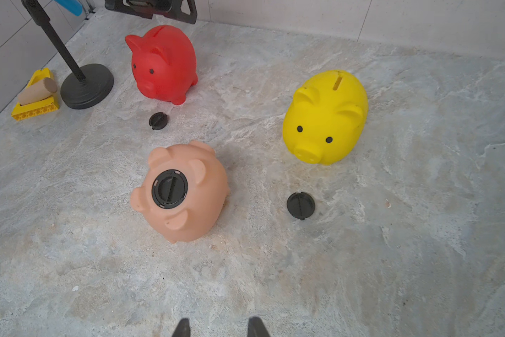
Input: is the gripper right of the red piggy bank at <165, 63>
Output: Yes.
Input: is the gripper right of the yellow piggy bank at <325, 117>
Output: No.
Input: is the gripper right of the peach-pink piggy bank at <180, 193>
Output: Yes.
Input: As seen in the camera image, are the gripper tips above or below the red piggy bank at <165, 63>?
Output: Below.
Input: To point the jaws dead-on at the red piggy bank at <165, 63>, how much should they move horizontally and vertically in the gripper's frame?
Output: 8.9 cm to the left; 8.8 cm up.
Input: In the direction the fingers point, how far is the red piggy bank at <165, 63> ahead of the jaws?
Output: 37.0 cm.
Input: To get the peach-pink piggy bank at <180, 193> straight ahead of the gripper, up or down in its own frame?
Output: Down.
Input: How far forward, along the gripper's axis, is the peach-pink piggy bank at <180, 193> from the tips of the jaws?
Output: 17.8 cm.
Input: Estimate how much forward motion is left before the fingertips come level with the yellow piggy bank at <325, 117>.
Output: 22.8 cm.
